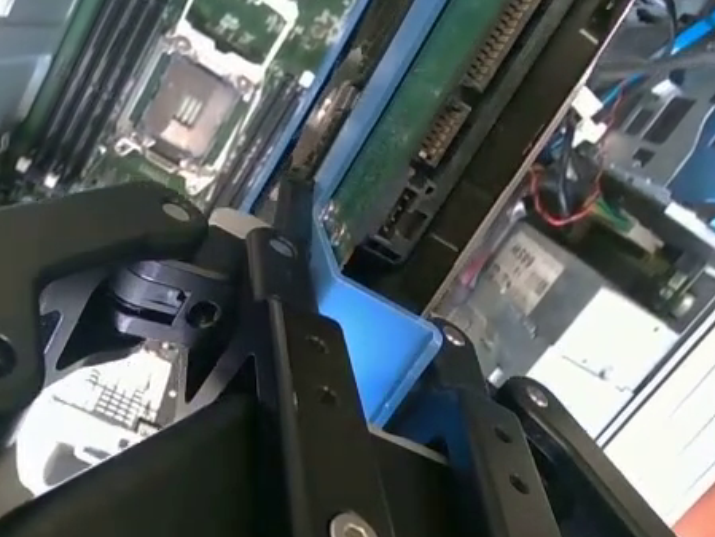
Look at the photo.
the surface at (115,107) distance from lens: 43.1 cm
the surface at (54,139) depth estimate: 43.3 cm
the surface at (637,139) depth: 39.1 cm
